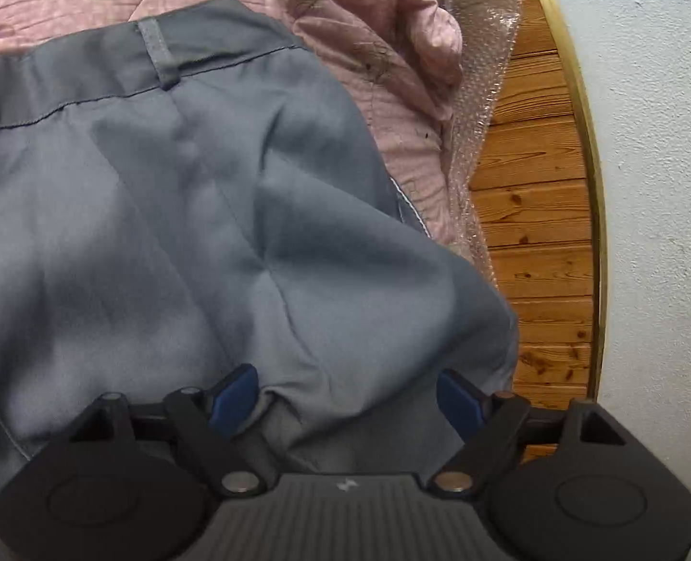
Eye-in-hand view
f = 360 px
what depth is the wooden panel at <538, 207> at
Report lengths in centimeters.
44.7
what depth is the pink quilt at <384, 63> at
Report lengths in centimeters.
32.8
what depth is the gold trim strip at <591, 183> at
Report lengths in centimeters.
39.0
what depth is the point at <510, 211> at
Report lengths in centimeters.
47.3
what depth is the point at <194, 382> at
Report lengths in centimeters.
12.5
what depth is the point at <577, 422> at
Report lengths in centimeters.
7.4
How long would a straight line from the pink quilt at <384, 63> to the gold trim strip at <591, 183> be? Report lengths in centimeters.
31.2
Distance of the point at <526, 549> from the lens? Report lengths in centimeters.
3.8
